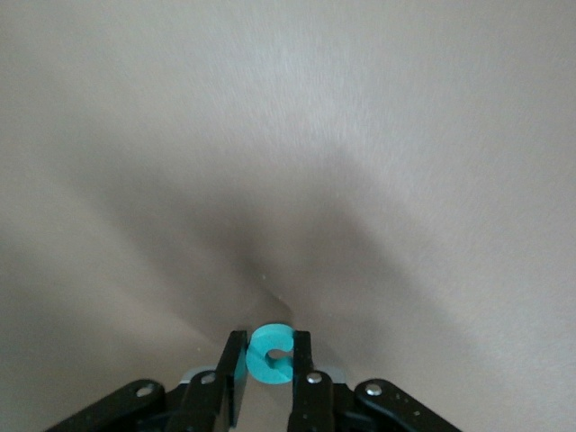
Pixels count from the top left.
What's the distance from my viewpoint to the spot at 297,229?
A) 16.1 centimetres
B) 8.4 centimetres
A
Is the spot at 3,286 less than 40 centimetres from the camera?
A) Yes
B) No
A
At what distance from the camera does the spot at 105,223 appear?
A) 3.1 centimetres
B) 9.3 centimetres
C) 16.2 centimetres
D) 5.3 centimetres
C
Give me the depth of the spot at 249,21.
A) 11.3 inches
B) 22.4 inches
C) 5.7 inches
C
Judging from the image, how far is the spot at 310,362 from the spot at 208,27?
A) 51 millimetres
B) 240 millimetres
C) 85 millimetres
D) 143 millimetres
D
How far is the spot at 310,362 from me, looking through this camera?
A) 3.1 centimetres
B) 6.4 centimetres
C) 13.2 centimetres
C
